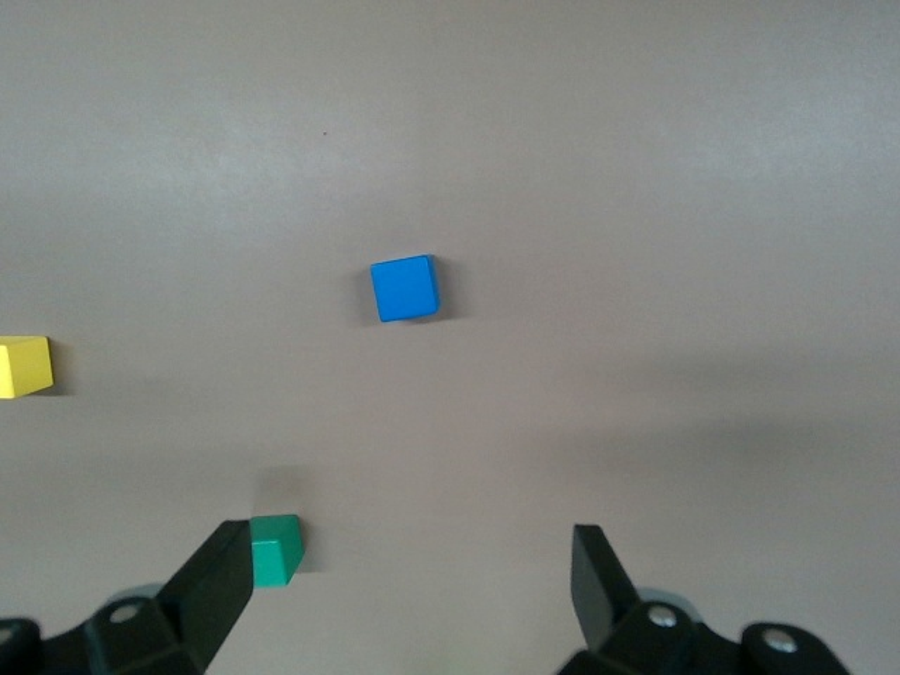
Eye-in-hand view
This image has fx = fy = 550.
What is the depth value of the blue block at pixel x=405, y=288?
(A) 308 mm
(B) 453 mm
B
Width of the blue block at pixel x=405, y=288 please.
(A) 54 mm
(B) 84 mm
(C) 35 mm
A
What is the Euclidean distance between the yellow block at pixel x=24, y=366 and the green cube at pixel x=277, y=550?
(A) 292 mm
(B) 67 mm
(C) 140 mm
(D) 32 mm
A
